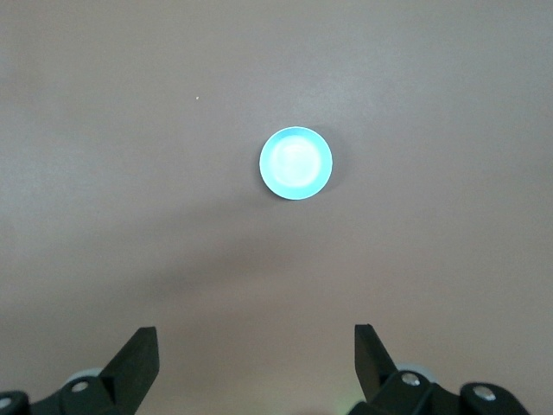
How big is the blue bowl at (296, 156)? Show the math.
Real size: about 12.5 cm
Edge pixels: (295, 126), (295, 199)
Size in pixels = 199 - 126 = 73 px
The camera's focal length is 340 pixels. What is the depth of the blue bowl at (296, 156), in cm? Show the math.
Depth = focal length * real size / size in pixels = 340 * 12.5 / 73 = 58.2 cm
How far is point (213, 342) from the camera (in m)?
0.668
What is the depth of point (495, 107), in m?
0.577
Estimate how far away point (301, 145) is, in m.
0.587
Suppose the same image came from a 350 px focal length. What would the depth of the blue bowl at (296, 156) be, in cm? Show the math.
Depth = focal length * real size / size in pixels = 350 * 12.5 / 73 = 59.9 cm
